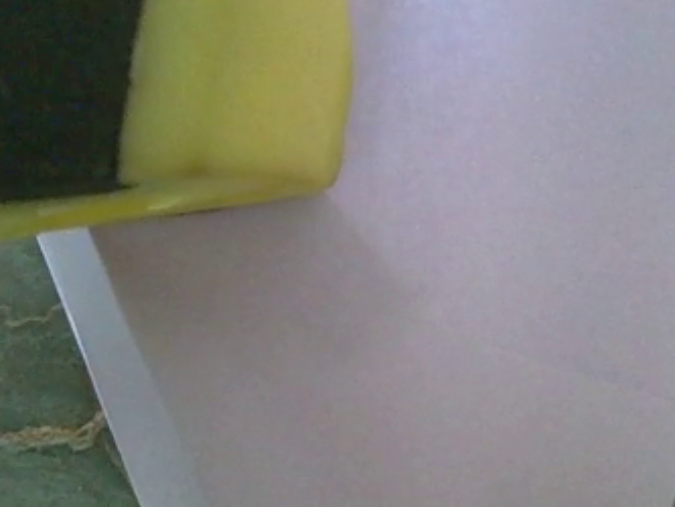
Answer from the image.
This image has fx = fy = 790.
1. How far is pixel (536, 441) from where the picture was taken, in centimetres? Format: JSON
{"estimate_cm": 9.6}
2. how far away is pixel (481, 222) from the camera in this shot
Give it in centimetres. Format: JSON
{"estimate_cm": 10.7}
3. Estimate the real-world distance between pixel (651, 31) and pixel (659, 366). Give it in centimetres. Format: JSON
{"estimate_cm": 4.6}
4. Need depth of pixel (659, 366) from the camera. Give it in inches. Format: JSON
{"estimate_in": 3.9}
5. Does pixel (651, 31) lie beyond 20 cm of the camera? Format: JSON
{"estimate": false}
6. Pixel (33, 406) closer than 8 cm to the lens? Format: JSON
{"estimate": false}
